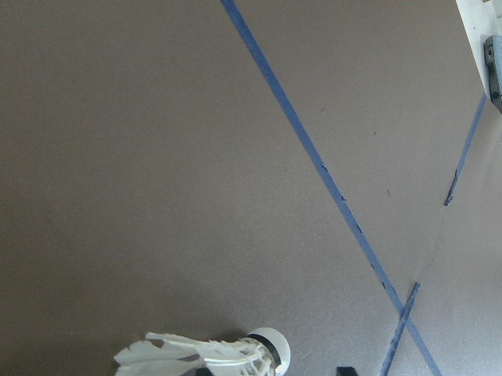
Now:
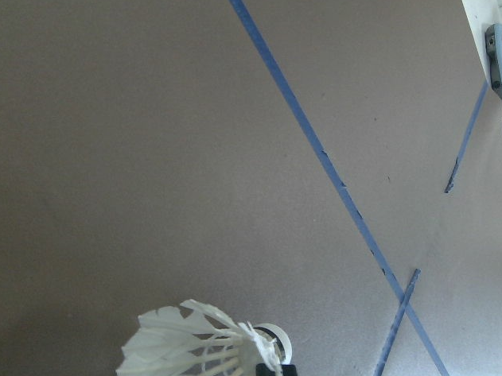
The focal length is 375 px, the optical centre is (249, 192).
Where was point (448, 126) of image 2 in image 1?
[447, 139]
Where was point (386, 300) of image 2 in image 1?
[386, 314]
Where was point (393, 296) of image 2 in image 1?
[393, 310]
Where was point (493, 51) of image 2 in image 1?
[492, 62]
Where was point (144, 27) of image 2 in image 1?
[147, 46]
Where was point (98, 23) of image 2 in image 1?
[102, 43]
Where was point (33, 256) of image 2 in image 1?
[35, 274]
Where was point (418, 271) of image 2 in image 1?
[417, 284]
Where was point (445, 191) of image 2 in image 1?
[445, 204]
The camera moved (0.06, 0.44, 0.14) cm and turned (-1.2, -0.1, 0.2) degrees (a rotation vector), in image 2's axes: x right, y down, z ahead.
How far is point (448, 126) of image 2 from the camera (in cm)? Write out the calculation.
Match in image 1: (447, 139)
Lens distortion: small
Without the rotation = (447, 139) rotated by (1.2, 0.1, -0.2) degrees = (448, 130)
Shift in y = 130 - 126 = 4 px, too small to triangulate
Depth ~ 44.0 cm
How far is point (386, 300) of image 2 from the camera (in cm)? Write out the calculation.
Match in image 1: (386, 314)
Lens distortion: small
Without the rotation = (386, 314) rotated by (1.2, 0.1, -0.2) degrees = (386, 305)
Shift in y = 305 - 300 = 5 px, too small to triangulate
Depth ~ 31.5 cm
